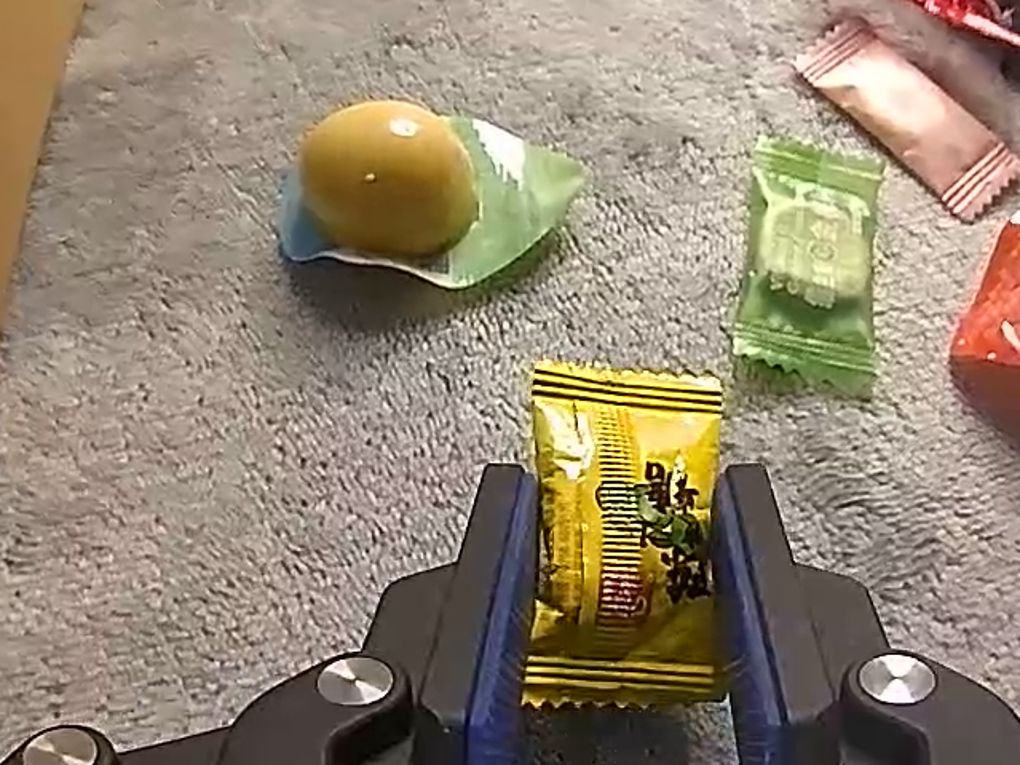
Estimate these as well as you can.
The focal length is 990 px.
1. For the yellow jelly cup to end up at the green candy, does it shift right or left?
right
2. To get the yellow candy packet over to the pink sachet, would it have to move closer to the camera or farther from the camera?
farther
3. Across the image, toward the yellow candy packet, which way does the pink sachet need to go? Left or right?
left
